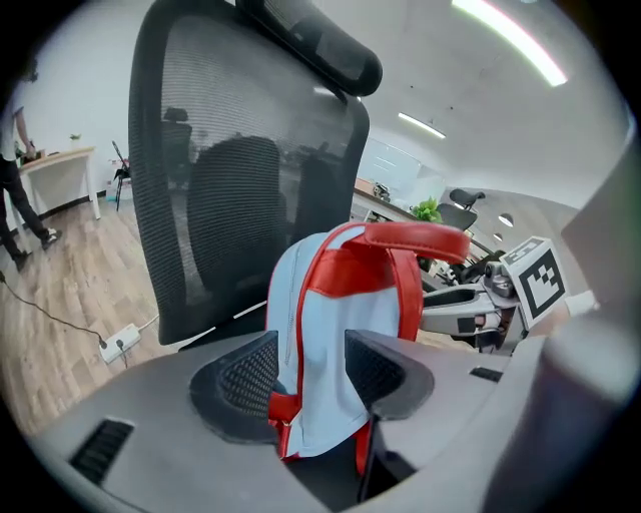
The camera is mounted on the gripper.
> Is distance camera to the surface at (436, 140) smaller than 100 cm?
No.
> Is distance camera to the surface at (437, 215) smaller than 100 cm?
Yes.
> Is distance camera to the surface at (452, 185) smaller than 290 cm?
No.
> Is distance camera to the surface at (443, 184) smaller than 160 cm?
No.
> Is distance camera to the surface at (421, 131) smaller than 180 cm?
No.
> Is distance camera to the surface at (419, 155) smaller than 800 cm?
Yes.
